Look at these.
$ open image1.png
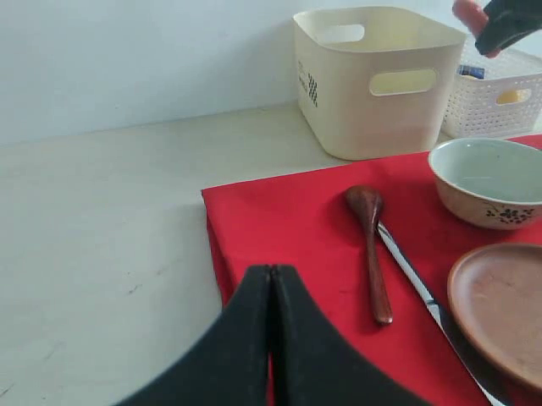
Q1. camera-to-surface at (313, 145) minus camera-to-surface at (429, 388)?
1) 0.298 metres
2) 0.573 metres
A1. 1)

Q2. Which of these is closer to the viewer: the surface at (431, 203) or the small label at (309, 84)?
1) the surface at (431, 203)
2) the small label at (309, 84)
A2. 1)

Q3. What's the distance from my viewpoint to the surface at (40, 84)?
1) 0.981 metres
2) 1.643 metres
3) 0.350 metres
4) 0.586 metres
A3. 4)

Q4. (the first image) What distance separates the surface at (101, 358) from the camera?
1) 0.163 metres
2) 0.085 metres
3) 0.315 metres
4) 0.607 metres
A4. 3)

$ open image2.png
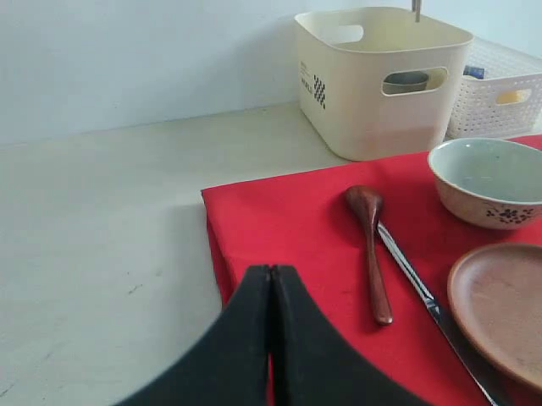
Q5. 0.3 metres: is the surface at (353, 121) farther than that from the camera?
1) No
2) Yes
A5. 2)

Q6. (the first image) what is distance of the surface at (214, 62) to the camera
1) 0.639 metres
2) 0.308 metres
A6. 1)

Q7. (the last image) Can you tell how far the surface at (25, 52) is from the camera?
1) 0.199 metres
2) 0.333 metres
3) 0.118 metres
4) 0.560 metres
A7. 4)

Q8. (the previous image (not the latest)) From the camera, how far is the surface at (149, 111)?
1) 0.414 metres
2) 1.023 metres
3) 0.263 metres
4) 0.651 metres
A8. 4)

